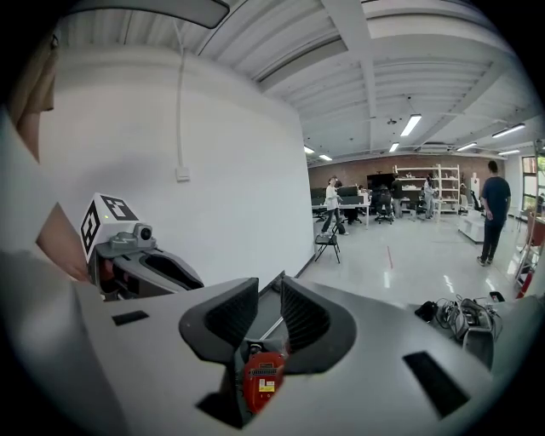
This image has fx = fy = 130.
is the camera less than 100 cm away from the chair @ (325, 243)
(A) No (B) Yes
(A) No
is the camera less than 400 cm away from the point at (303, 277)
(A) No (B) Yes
(B) Yes
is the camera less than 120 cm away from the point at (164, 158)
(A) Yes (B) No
(A) Yes
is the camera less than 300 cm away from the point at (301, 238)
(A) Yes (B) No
(A) Yes
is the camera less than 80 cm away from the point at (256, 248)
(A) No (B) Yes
(A) No
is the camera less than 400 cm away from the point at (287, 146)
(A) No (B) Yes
(B) Yes
